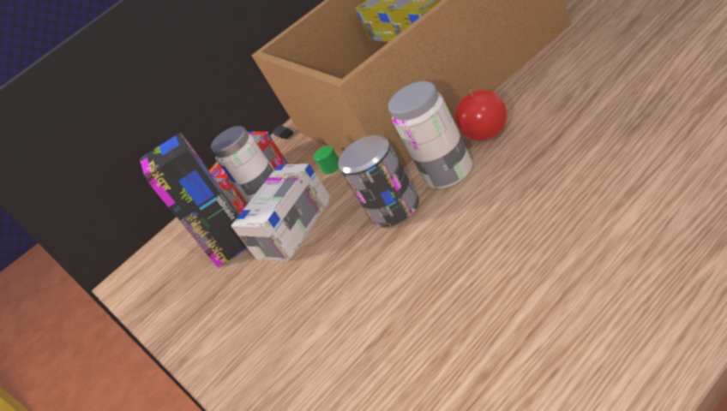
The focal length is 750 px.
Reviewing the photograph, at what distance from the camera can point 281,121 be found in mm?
1788

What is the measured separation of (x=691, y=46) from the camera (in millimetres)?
1022

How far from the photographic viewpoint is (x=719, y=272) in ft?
2.40

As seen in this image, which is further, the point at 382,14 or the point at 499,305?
the point at 382,14

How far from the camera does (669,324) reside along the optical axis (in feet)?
2.34

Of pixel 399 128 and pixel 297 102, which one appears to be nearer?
pixel 399 128

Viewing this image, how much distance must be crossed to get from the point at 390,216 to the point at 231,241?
0.27m

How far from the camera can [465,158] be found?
1.02m

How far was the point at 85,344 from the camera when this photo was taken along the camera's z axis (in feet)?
8.30

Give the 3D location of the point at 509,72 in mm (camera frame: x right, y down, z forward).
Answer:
(229, -208, 1170)

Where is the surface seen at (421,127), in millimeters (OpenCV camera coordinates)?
(75, -101, 964)

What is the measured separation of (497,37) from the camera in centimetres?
113.6

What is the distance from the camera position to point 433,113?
960 mm

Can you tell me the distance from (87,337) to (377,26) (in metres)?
1.79

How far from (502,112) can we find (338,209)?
278mm

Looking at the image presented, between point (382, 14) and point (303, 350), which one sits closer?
point (303, 350)

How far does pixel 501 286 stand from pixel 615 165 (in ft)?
0.71
